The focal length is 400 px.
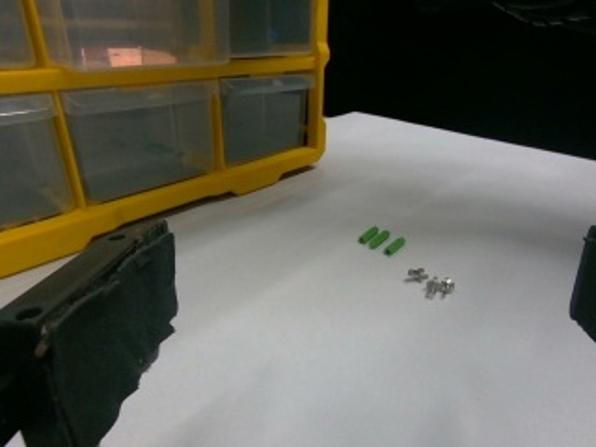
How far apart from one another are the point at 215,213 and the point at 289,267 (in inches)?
4.11

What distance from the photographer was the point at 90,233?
298 millimetres

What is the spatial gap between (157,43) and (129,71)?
0.033m

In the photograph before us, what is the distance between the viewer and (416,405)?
0.592 ft

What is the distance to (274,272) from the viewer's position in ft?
0.905

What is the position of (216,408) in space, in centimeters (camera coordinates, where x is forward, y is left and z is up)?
(18.0, 3.5, -8.1)

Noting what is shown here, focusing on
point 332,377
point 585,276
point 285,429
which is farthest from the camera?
point 332,377

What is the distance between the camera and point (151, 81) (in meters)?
0.301

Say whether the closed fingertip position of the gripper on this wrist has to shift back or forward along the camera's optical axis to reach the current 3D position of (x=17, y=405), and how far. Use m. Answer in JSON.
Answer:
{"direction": "back", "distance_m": 0.051}

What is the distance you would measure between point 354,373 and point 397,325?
0.046 meters

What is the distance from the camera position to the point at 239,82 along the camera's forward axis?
35.3 centimetres

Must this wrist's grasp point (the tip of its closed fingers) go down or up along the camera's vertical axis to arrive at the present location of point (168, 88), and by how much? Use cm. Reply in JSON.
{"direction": "up", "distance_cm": 10.7}

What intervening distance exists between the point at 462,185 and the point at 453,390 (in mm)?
292

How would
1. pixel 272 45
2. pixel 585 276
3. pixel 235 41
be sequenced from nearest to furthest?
1. pixel 585 276
2. pixel 235 41
3. pixel 272 45

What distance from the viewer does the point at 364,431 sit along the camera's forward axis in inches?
6.67

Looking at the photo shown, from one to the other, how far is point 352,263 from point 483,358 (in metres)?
0.109

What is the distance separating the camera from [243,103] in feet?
1.214

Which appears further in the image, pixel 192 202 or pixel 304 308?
pixel 192 202

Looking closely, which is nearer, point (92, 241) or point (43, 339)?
point (43, 339)

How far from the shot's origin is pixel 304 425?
0.565 ft

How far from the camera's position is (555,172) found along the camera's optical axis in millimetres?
475

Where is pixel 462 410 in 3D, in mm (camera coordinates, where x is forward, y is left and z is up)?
(178, -75, -86)

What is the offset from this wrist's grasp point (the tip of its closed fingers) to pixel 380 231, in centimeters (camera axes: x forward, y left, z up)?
(21.9, -4.9, 0.0)

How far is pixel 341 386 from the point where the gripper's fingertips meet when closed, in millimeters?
106

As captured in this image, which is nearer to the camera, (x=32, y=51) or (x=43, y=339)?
(x=43, y=339)

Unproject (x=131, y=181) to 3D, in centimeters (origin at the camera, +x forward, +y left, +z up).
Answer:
(32.3, 12.7, 3.2)

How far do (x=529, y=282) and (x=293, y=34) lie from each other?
299mm
